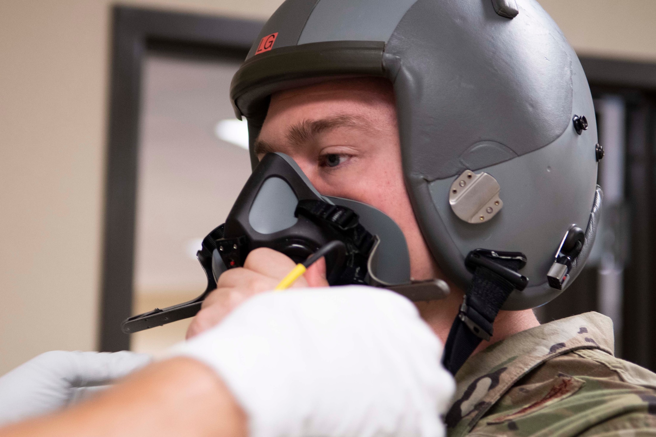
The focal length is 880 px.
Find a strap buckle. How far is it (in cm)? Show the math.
Pixel: (497, 267)
Edge pixels: (467, 254), (528, 279)
Apparent size = sqrt((528 - 467)^2 + (279 - 254)^2) = 66 px
Physical size: about 5.6 cm
Distance from the camera = focal length * physical size / apparent size = 880 * 5.6 / 66 = 74.7 cm
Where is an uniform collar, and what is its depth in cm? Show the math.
Pixel: (519, 363)
Edge pixels: (444, 420), (602, 315)
Apparent size = sqrt((602 - 444)^2 + (420 - 315)^2) = 190 px
Physical size: about 16.4 cm
Distance from the camera = focal length * physical size / apparent size = 880 * 16.4 / 190 = 76.0 cm
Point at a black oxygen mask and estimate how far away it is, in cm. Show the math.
Pixel: (299, 237)
Edge pixels: (121, 326), (402, 234)
Apparent size = sqrt((402 - 121)^2 + (326 - 234)^2) = 296 px
Physical size: about 24.9 cm
Distance from the camera = focal length * physical size / apparent size = 880 * 24.9 / 296 = 74.0 cm
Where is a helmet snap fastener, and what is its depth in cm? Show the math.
Pixel: (475, 197)
Edge pixels: (450, 189), (502, 206)
Apparent size = sqrt((502 - 450)^2 + (206 - 189)^2) = 55 px
Physical size: about 4.6 cm
Distance from the camera = focal length * physical size / apparent size = 880 * 4.6 / 55 = 73.6 cm
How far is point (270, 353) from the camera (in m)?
0.505
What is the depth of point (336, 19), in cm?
77.6
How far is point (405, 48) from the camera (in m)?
0.757
